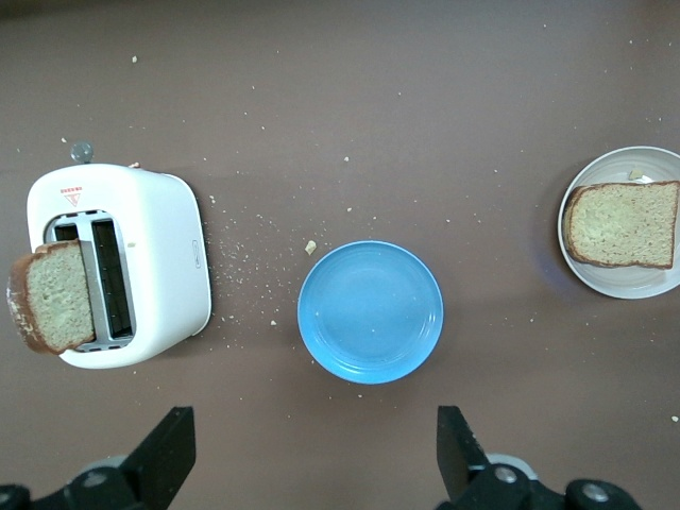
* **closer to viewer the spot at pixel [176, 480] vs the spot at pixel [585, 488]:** spot at pixel [585, 488]
